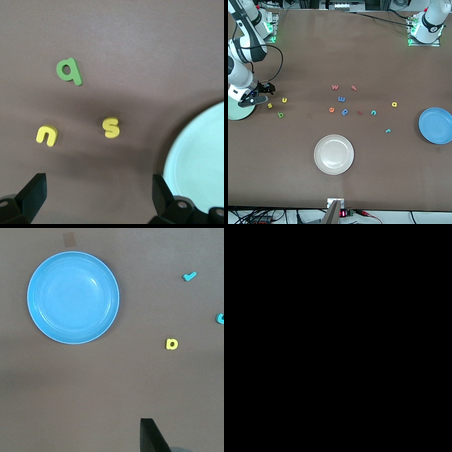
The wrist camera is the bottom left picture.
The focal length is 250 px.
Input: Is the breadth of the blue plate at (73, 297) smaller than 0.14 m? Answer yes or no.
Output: no
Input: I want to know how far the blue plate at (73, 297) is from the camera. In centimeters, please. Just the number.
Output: 55.5
